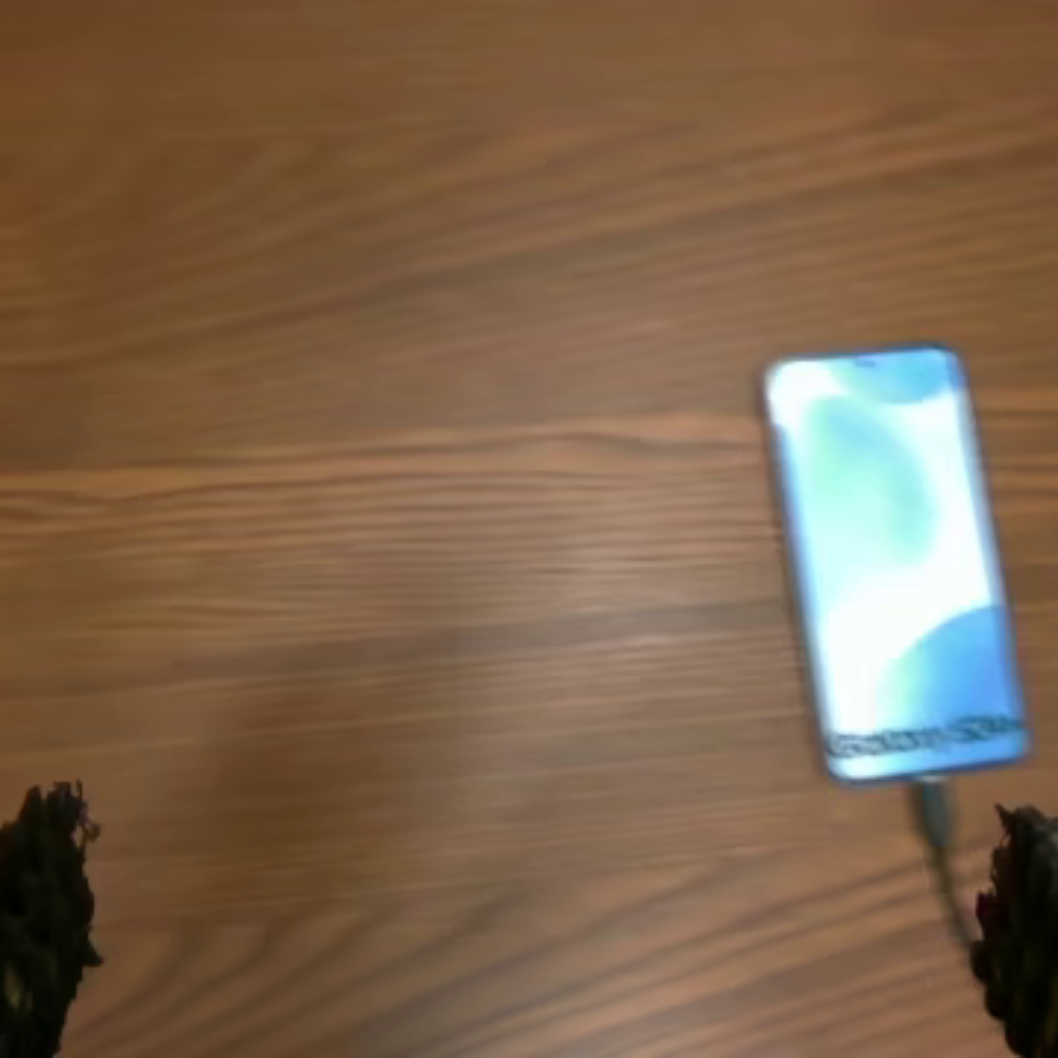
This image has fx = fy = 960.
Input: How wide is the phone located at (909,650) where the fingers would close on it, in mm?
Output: 77
